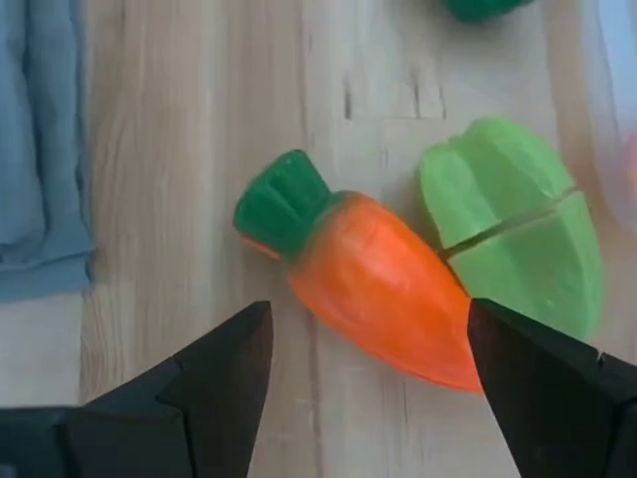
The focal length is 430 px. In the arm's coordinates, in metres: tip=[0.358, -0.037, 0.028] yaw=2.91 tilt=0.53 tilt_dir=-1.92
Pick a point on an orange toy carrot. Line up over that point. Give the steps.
Orange toy carrot: pixel (372, 279)
Going straight down, the gripper lands at: (368, 313)
Gap right in the picture: about 0.001 m
Gap up in the picture: about 0.009 m
Picture right, in the arm's axes = (cos(yaw), sin(yaw)) = (cos(2.91), sin(2.91)) = (-0.973, 0.230)
Picture up, in the arm's axes = (-sin(yaw), cos(yaw)) = (-0.230, -0.973)
Move = gap right * picture right + gap up * picture up = 0.001 * (-0.973, 0.230) + 0.009 * (-0.230, -0.973) = (-0.003, -0.009) m
New position = tip + move = (0.358, -0.037) + (-0.003, -0.009) = (0.355, -0.046) m
Distance to move = sqrt((-0.003)^2 + (-0.009)^2) = 0.009 m
Lined up already (within 0.02 m)? 0.009 < 0.02, so yes
